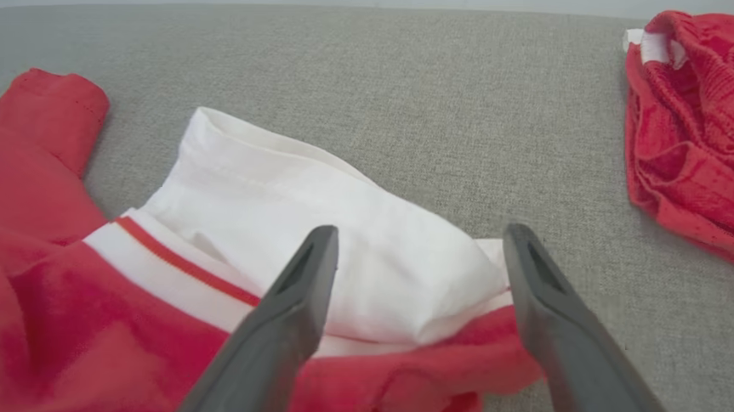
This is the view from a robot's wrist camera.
Operator: What depth does the camera see the point at (724, 179) at? Roughly is fine.
Robot: 12 centimetres.
Operator: What depth does the camera see the point at (558, 366) at? Roughly is fine.
Robot: 7 centimetres.
Operator: What depth does the camera see the point at (725, 382) at? Roughly is fine.
Robot: 11 centimetres.
Operator: What depth does the camera see the point at (98, 295) at? Roughly is fine.
Robot: 12 centimetres.
Operator: What depth does the camera see the point at (588, 366) at? Roughly is fine.
Robot: 6 centimetres.
